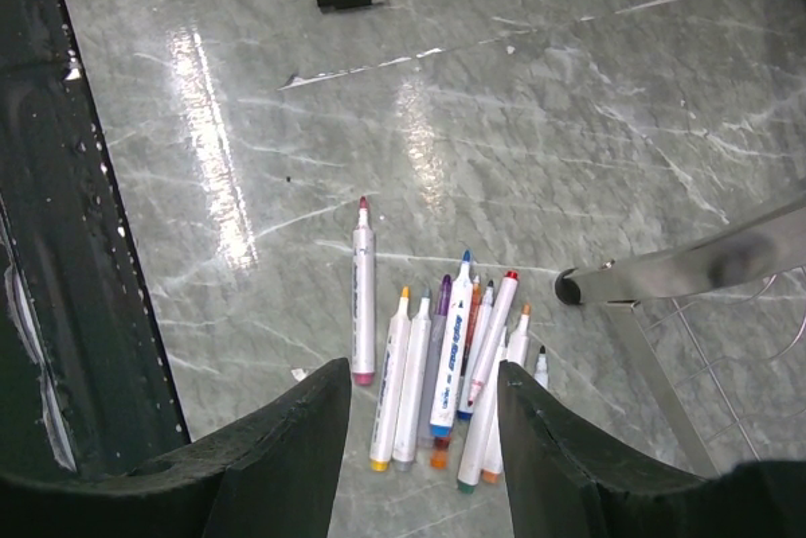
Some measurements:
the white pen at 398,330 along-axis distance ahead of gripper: 113 millimeters
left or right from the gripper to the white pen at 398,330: left
